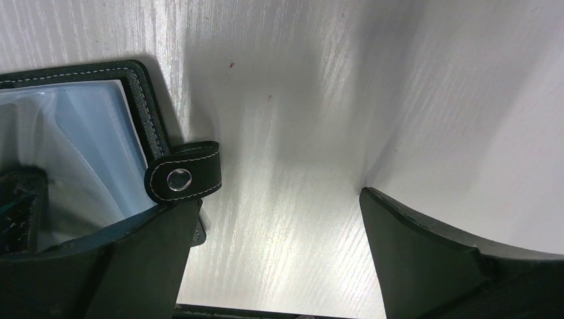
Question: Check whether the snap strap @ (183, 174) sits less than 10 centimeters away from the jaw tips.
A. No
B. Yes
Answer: B

